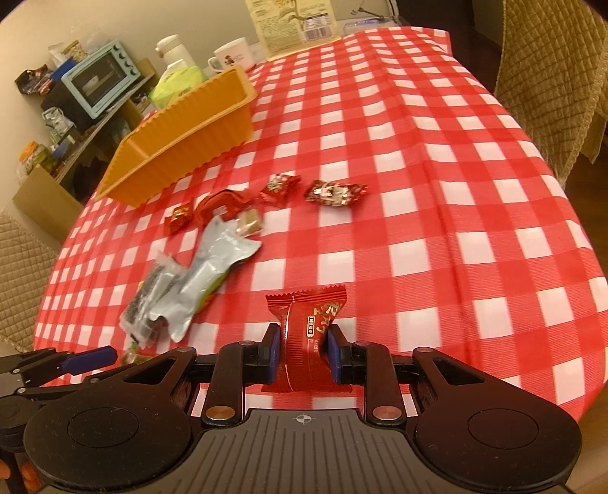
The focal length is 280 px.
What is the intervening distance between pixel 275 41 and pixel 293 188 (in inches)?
20.70

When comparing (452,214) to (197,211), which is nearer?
(452,214)

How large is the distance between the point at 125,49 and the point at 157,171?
143.1 cm

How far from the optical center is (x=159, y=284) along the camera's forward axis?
0.238 m

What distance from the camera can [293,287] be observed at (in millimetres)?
221

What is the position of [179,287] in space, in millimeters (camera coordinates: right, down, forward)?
(-107, 21, 230)

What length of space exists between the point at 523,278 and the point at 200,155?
1.271ft

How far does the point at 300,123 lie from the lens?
34.4 centimetres

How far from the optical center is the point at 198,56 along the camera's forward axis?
1106 mm

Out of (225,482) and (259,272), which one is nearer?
(225,482)

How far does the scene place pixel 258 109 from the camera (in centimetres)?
40.7

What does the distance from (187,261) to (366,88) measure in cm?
33.4

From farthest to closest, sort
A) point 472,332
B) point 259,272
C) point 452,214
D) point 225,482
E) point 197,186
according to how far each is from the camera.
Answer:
point 197,186
point 259,272
point 452,214
point 472,332
point 225,482

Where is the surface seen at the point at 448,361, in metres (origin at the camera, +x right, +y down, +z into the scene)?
(0.047, 0.032, 0.079)

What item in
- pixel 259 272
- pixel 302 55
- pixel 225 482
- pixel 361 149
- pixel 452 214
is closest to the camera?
pixel 225 482

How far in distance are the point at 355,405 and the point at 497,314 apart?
4.40 inches

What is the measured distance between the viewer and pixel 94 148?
3.667ft

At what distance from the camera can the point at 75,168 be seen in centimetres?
100.2

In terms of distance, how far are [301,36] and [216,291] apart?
0.630 m

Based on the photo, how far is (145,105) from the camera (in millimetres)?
1117

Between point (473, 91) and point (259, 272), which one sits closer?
point (259, 272)

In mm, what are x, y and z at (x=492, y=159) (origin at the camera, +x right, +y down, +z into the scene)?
(186, -101, 220)

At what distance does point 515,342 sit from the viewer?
142 millimetres
